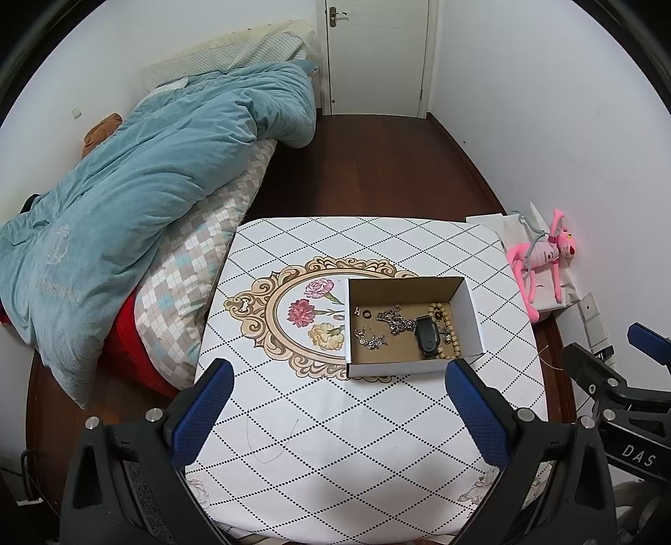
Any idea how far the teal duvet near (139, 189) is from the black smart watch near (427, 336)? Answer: 55.0cm
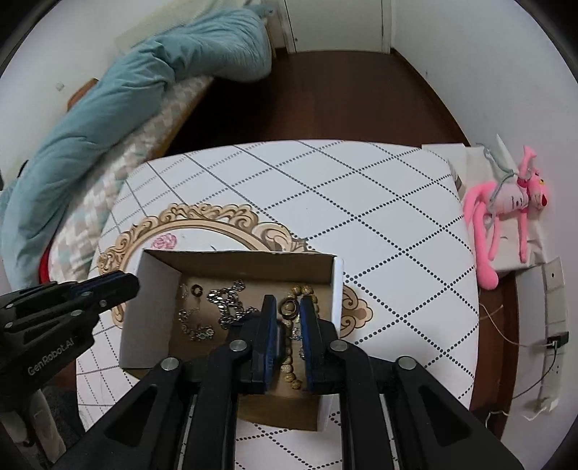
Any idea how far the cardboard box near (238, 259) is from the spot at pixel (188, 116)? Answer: 69.1cm
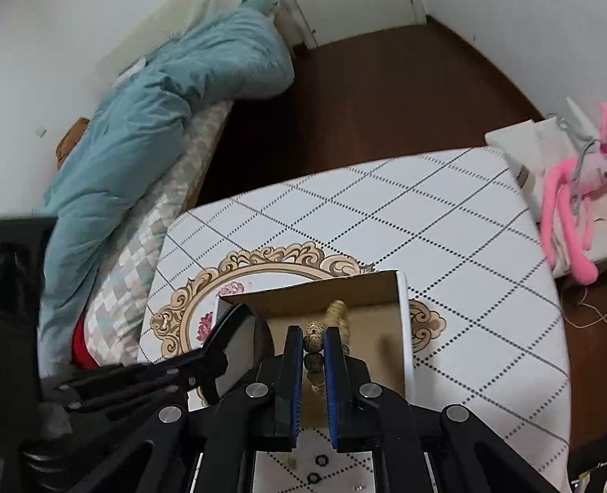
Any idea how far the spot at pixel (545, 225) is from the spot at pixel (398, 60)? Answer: 132.6cm
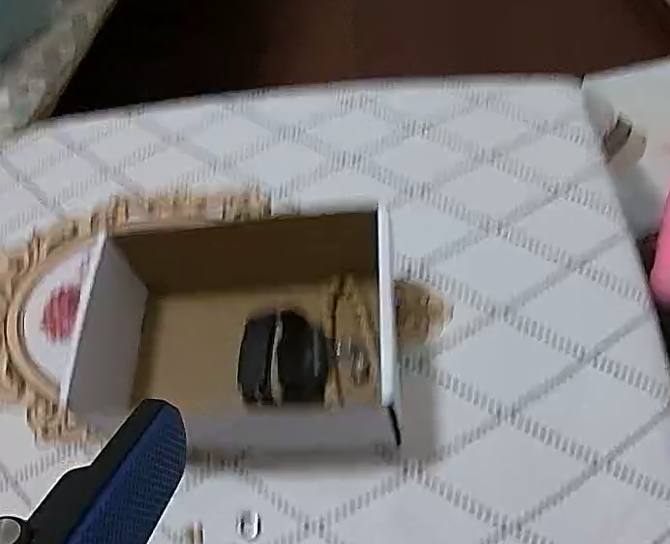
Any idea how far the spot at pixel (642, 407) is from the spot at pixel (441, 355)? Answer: 12.8cm
